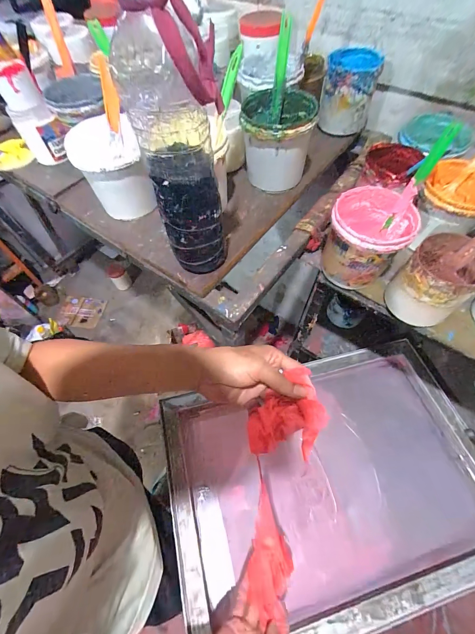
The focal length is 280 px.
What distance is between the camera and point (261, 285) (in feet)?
1.517

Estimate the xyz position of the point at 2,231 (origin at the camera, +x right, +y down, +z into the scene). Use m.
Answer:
(-1.201, -0.437, 1.440)

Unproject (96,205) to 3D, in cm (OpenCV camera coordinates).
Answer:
(-27.2, -21.5, 54.6)

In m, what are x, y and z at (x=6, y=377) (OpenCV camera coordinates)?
(-0.245, 0.064, 0.299)

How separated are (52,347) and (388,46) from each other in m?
0.895

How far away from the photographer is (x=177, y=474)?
60.8cm

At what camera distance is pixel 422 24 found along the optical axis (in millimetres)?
554

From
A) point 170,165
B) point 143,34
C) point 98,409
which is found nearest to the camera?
point 143,34

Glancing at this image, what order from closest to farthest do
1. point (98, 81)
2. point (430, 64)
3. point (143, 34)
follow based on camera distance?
point (143, 34), point (98, 81), point (430, 64)

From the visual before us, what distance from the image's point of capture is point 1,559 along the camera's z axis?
0.766ft

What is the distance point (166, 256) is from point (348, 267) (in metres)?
0.308

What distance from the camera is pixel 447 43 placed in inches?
21.26

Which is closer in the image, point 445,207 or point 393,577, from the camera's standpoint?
point 445,207

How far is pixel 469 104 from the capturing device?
1.857ft

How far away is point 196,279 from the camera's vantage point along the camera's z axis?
45.6 cm

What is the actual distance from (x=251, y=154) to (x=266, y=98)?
10.2cm

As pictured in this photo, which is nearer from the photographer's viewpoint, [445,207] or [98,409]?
[445,207]

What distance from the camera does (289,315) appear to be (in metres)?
1.650

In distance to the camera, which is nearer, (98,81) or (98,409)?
(98,81)

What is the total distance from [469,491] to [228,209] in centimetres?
77.6

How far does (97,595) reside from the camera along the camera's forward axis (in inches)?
14.59

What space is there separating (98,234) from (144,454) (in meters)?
1.122

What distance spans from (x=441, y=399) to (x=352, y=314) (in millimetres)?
293
